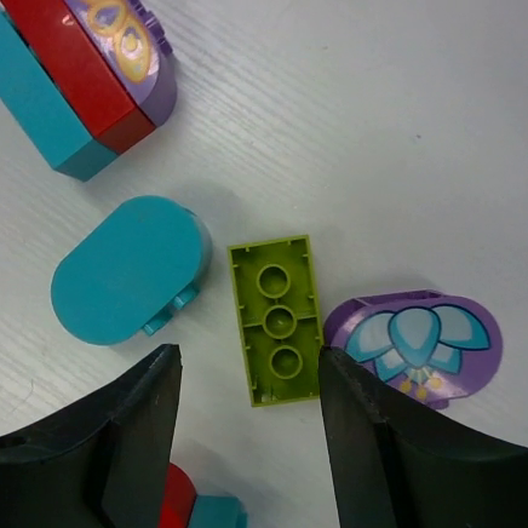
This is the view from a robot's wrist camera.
Based on the photo, which is farther from the gripper's fingertips: the small red plastic lego brick located at (78,69) or the lime green brick located at (274,283)? Answer: the small red plastic lego brick
Locate the purple lego located at (430,342) first; is the small red plastic lego brick located at (78,69) on its left or right side in the image? Answer: left
